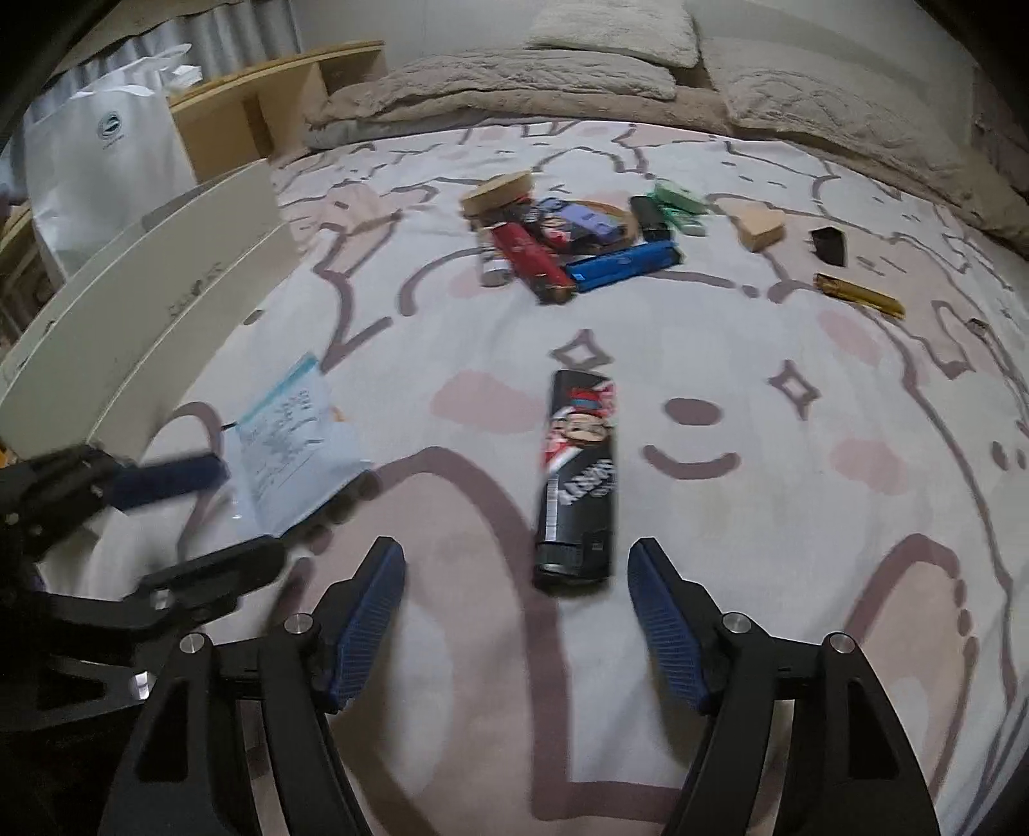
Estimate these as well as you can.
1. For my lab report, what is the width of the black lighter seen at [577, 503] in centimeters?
Around 2.3 cm, I'd say.
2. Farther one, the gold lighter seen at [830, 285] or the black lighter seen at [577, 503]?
Probably the gold lighter.
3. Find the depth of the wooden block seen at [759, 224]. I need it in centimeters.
About 22.4 cm.
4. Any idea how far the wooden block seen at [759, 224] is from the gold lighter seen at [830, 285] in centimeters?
My estimate is 7.6 cm.
